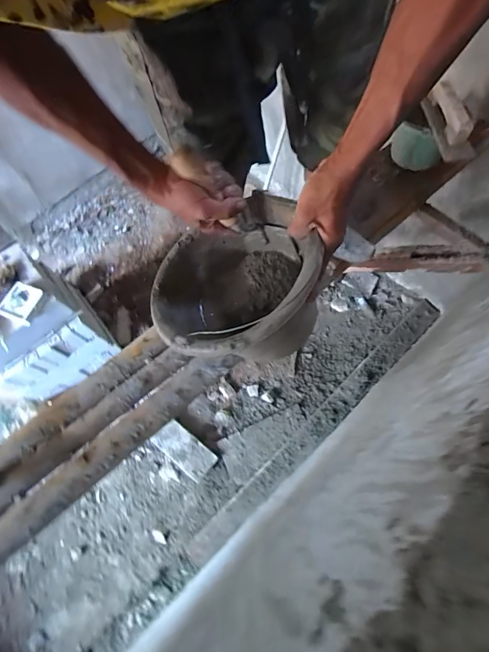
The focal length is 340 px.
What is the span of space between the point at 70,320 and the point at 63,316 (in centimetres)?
4.5

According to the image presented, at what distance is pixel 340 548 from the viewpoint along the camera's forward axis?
1.970ft

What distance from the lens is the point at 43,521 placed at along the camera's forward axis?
2.579 feet

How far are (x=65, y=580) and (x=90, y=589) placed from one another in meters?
0.181

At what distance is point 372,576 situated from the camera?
18.02 inches

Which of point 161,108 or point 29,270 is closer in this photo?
point 161,108

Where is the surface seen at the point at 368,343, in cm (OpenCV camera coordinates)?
(97.4, 13.6, 266.3)

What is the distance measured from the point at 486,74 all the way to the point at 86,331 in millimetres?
2430

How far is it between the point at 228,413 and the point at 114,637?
4.827 ft

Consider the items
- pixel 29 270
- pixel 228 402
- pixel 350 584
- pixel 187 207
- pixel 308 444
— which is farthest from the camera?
pixel 228 402

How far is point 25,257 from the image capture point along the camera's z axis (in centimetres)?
209.9

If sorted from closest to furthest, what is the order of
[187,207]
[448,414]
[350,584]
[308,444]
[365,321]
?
[187,207], [350,584], [448,414], [308,444], [365,321]

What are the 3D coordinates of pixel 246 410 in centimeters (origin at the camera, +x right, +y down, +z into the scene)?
(1.2, 61.9, 248.4)

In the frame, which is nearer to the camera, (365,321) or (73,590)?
(73,590)

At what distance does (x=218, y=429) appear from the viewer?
7.994 feet

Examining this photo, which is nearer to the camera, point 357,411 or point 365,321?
point 357,411

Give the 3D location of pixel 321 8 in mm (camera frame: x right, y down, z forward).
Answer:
(98, -402, 431)

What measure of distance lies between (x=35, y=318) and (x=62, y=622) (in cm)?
185.4

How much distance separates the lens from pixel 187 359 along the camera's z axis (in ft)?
3.097

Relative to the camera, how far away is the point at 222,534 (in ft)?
6.881

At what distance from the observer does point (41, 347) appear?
204.9cm

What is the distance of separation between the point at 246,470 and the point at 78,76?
2.292 meters

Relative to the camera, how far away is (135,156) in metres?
0.417
